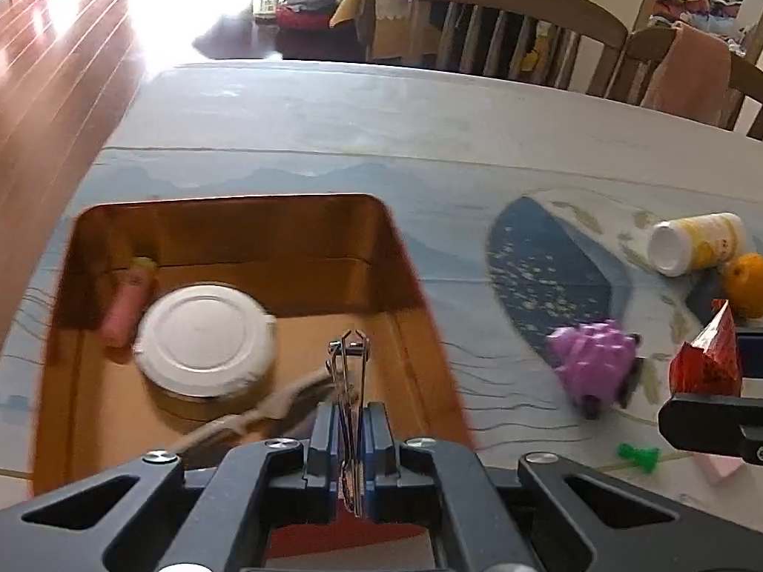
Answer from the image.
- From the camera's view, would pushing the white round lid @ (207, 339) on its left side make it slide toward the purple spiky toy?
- yes
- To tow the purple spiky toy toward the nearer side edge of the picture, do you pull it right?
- yes
